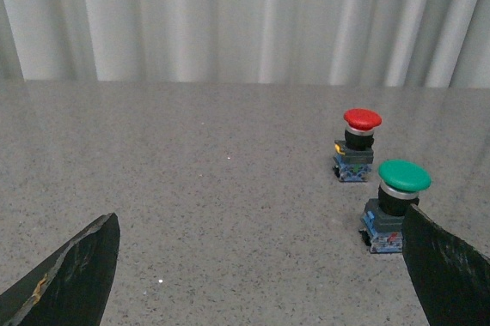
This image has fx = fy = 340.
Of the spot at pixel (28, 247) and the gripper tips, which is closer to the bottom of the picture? The spot at pixel (28, 247)
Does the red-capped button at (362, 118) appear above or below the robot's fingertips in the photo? Above
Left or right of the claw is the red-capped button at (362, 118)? Right
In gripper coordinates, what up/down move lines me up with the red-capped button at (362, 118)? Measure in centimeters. 8.2 centimetres down
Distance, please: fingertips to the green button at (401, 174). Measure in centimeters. 20.5 centimetres
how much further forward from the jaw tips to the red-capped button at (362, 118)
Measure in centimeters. 24.1 centimetres
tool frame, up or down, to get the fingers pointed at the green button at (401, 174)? Down
